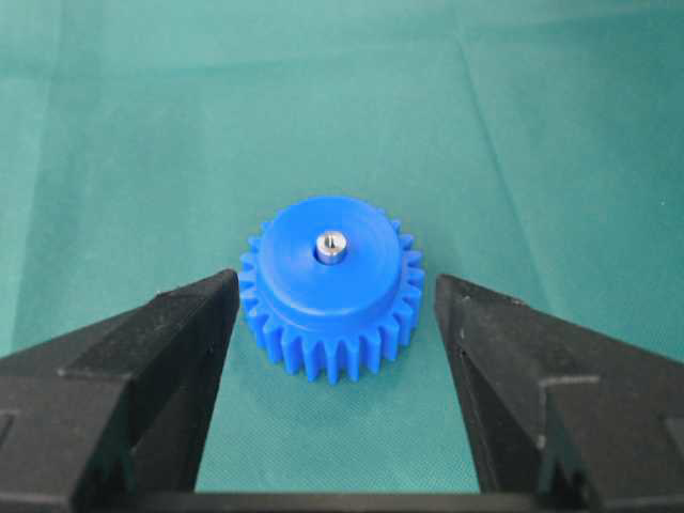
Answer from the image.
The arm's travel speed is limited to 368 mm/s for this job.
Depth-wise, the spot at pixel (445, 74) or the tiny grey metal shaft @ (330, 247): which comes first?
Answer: The tiny grey metal shaft @ (330, 247)
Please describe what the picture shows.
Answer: A blue plastic gear with a small metal piece at its centre rests on a green cloth between two dark gripper fingers.
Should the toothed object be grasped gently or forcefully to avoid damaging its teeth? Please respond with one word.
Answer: Gently
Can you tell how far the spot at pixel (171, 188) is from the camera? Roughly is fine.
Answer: 14 in
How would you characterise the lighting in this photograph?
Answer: The scene is lit fairly evenly, without harsh shadows.
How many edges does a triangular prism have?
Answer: Nine edges
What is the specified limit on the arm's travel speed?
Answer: 368 mm/s
